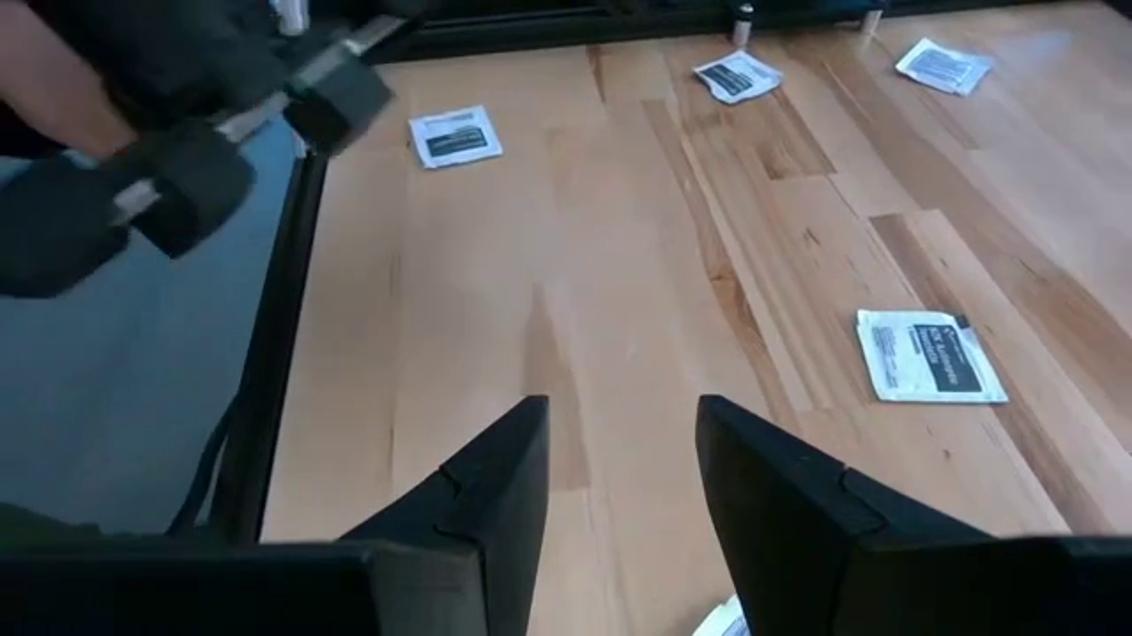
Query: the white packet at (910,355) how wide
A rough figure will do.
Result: ~57 millimeters
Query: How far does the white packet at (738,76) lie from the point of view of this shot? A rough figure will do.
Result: ~410 millimeters
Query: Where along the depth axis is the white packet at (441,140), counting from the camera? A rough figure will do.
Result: ~370 millimeters
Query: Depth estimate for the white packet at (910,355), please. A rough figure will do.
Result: ~267 millimeters
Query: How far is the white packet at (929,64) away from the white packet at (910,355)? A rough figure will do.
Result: ~275 millimeters
